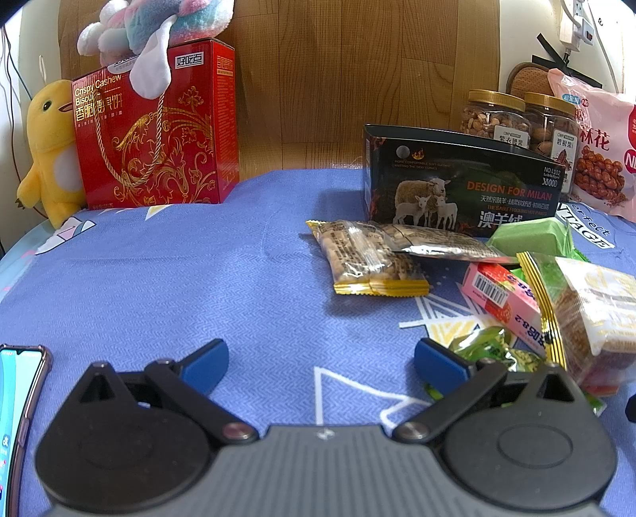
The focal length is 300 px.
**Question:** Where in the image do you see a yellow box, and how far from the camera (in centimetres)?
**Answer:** not in the image

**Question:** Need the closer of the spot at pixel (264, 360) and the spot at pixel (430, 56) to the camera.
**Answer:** the spot at pixel (264, 360)

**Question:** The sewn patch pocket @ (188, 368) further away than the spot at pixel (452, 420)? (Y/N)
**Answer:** sewn patch pocket not found

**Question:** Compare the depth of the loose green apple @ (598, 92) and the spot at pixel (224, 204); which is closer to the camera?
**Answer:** not in the image

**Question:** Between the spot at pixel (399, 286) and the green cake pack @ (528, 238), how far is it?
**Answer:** ~11.1cm

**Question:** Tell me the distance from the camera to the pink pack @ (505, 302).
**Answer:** ~16.1cm

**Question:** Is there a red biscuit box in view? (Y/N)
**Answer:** Y

